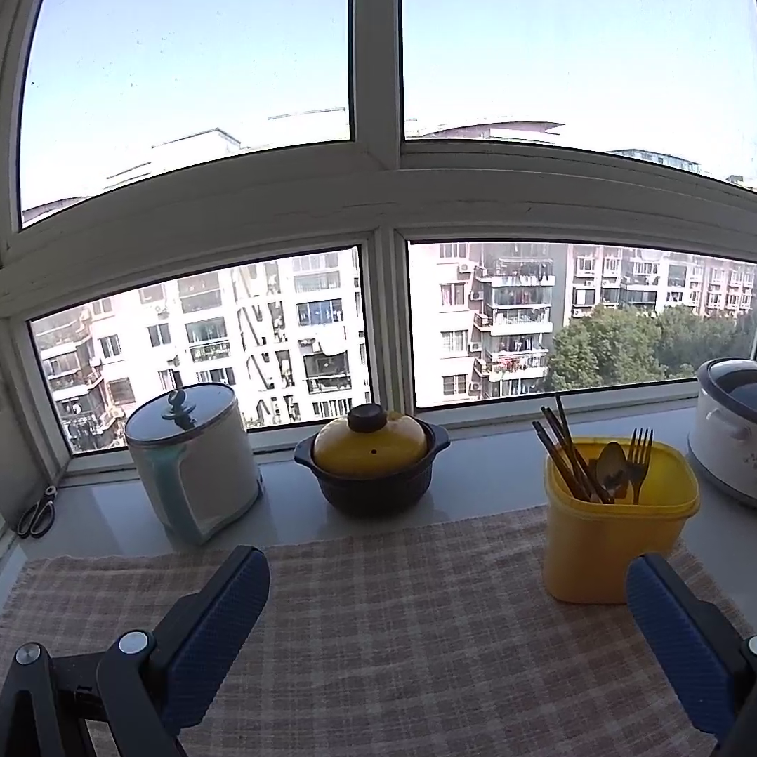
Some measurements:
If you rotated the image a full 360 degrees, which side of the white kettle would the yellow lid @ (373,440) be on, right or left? Right
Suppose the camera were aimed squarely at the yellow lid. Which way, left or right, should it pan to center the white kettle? Left
